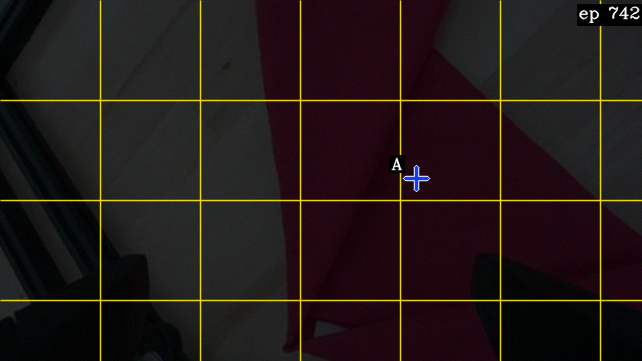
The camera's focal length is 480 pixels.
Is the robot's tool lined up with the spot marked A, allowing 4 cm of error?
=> no
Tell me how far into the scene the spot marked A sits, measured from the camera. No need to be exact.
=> around 25 cm
